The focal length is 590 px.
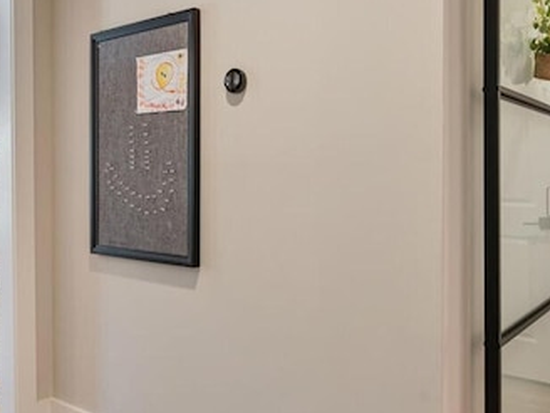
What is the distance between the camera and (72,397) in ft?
8.93

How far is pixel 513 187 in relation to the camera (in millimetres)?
1907

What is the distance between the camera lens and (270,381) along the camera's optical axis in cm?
199

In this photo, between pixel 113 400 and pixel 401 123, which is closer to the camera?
pixel 401 123

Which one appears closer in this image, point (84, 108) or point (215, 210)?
point (215, 210)

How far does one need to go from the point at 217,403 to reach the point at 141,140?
3.46 ft

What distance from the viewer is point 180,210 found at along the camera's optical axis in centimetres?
222

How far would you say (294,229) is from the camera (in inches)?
75.2

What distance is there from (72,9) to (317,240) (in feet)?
5.50

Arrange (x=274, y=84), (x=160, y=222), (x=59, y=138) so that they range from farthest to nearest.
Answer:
1. (x=59, y=138)
2. (x=160, y=222)
3. (x=274, y=84)

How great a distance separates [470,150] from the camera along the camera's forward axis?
70.3 inches

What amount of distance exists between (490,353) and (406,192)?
0.53 m

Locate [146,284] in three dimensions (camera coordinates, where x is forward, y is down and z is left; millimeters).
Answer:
(2383, 316, 524)

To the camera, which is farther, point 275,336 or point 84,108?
point 84,108

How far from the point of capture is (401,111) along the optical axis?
1667mm

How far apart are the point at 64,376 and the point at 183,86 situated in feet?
4.99

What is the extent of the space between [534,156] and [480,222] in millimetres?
440

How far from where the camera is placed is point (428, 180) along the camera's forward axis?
64.2 inches

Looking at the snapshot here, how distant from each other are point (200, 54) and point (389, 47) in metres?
0.77

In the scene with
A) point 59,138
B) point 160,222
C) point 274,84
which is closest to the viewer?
point 274,84

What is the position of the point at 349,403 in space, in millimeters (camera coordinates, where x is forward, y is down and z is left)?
(1810, 597, -225)

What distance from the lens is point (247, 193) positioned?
2033 mm

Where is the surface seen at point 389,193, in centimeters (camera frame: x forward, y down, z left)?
(170, -4, -33)
